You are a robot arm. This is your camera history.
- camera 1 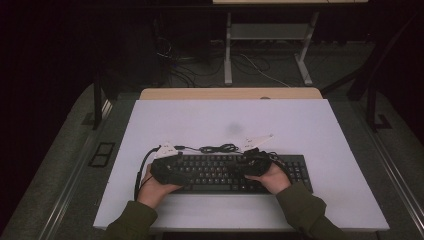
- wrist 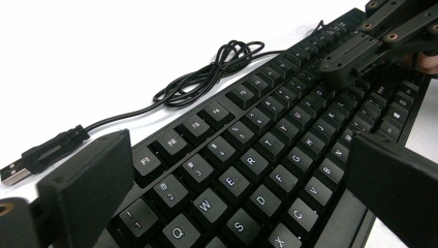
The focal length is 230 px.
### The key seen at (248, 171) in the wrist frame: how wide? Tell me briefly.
Just about 0.6 in.

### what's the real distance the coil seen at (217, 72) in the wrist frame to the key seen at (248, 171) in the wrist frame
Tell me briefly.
Best guess: 3.8 in.

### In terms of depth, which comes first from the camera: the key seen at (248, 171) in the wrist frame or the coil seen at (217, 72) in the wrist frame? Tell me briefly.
Looks like the key.

